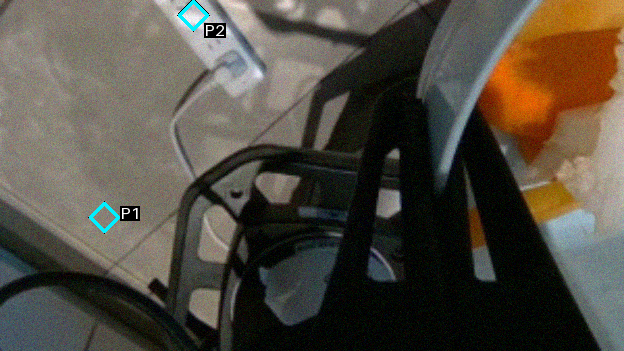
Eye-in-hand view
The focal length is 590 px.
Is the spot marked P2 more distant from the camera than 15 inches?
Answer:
yes
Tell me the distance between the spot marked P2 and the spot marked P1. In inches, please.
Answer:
14 inches
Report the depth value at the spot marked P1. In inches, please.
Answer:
36 inches
